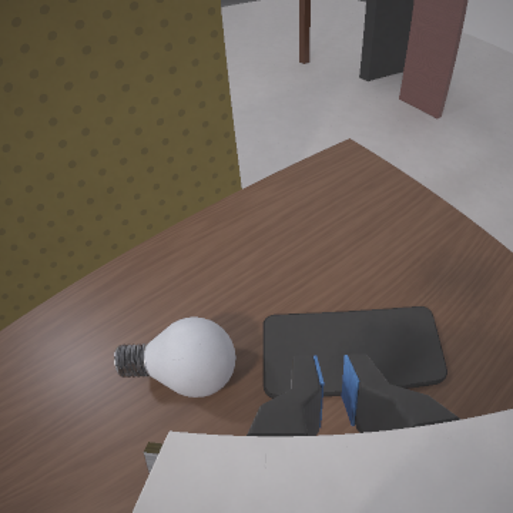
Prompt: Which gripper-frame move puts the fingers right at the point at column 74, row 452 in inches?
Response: 7.4 in left; 4.4 in down; 2.1 in forward

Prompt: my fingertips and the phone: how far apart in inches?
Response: 5.1 in

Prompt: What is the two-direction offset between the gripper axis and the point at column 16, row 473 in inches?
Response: 9.7 in left; 5.4 in down

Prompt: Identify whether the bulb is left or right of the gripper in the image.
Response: Left

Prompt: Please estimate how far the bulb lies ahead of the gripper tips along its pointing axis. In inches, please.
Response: 2.5 in

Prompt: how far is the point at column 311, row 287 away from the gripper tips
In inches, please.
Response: 6.5 in

